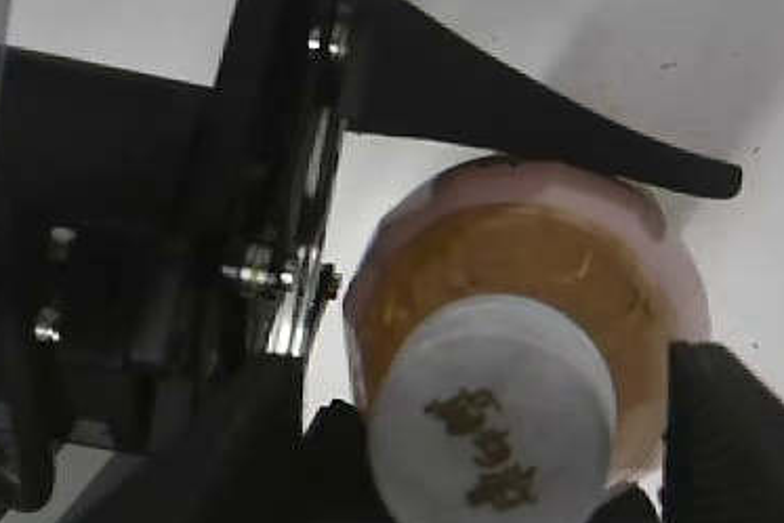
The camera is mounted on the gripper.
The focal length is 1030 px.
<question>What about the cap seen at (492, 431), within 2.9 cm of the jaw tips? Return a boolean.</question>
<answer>true</answer>
